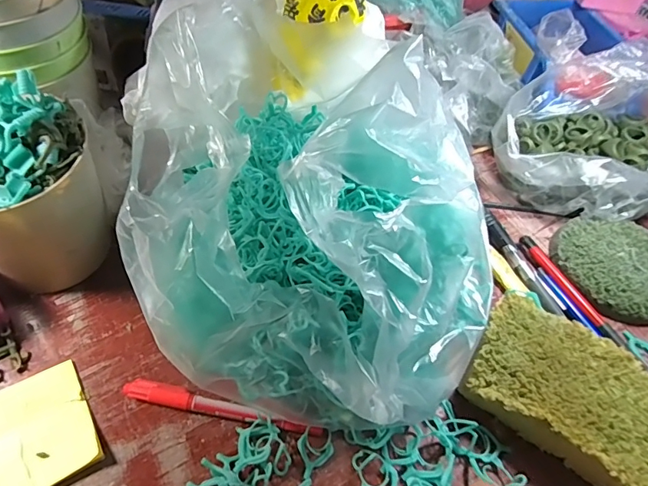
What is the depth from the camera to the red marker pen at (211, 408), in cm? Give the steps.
Edges: (123, 389), (324, 430)
Actual size across the view ~ 14.4 cm
Apparent size = sqrt((324 - 123)**2 + (430 - 389)**2) = 205 px
Focal length ~ 450 px
Distance from the camera = focal length * actual size / apparent size = 450 * 14.4 / 205 = 31.6 cm
